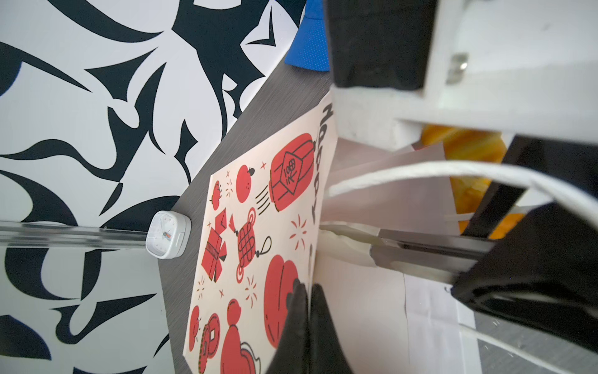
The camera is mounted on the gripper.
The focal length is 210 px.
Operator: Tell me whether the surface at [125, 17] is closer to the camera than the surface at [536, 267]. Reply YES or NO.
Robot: NO
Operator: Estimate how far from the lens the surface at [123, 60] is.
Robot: approx. 36.1 cm
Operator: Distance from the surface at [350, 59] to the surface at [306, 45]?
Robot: approx. 36.4 cm
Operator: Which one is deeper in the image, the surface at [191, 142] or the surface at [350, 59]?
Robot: the surface at [191, 142]
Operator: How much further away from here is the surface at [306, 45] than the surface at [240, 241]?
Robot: approx. 19.3 cm
